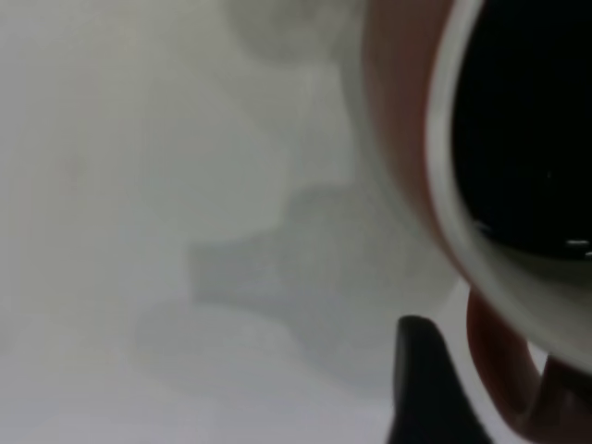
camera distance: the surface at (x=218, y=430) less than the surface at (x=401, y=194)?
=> No.
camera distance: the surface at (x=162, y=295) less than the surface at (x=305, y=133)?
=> No.
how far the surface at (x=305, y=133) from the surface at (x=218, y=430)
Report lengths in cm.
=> 12.2
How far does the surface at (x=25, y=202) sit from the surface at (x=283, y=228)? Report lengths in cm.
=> 8.6
